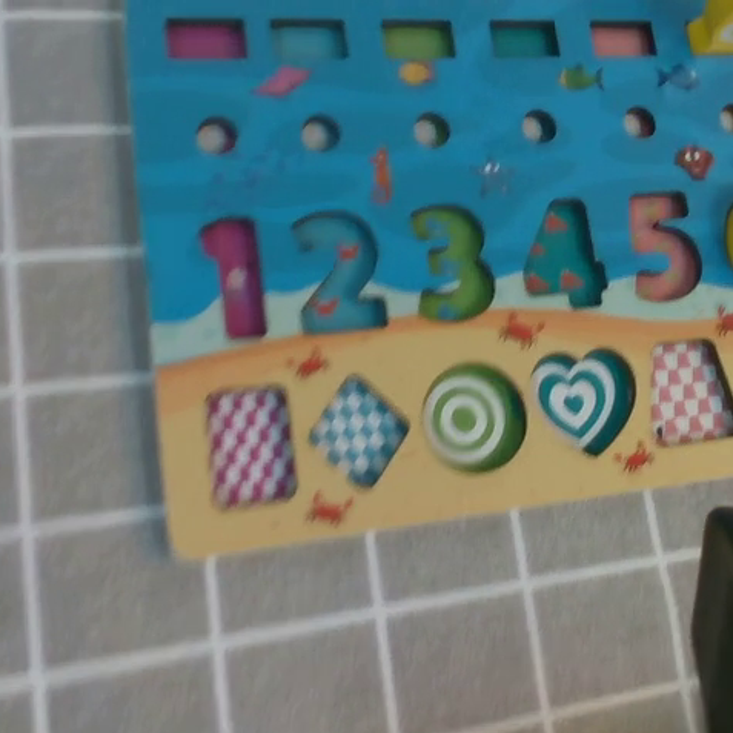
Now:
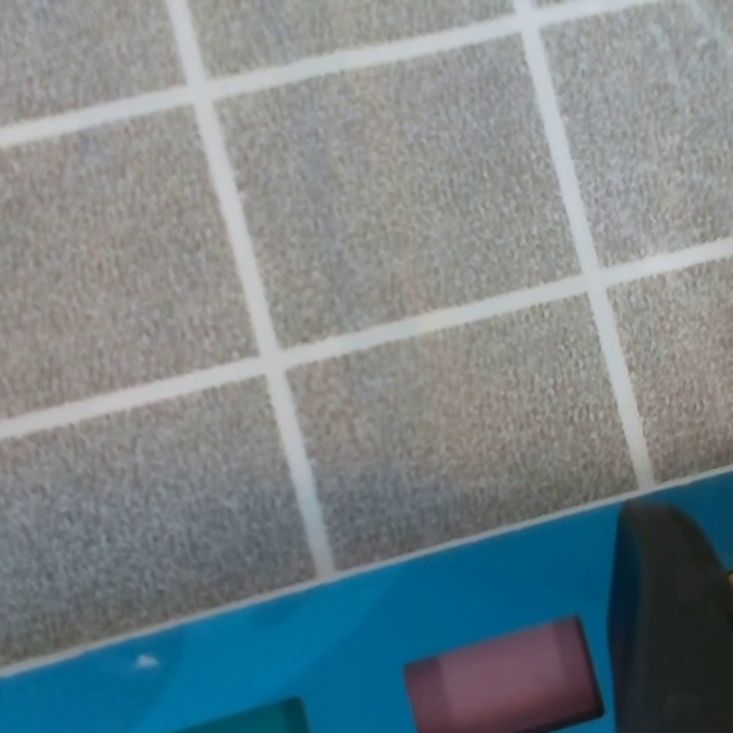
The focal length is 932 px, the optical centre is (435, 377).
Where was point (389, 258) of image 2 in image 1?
out of view
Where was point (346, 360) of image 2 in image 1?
out of view
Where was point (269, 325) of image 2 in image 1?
out of view
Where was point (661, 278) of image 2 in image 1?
out of view
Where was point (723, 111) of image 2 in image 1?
out of view
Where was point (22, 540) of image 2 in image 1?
out of view
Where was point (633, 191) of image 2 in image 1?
out of view
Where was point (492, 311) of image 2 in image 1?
out of view
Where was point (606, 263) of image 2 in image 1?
out of view
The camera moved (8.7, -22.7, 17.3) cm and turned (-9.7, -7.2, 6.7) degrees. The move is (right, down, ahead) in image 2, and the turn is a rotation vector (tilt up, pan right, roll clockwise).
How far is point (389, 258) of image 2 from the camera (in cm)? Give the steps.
Match in image 1: out of view, so can't triangulate
Depth by eye ≈ 12.9 cm
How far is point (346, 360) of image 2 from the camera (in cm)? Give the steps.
Match in image 1: out of view, so can't triangulate
Depth by eye ≈ 12.8 cm
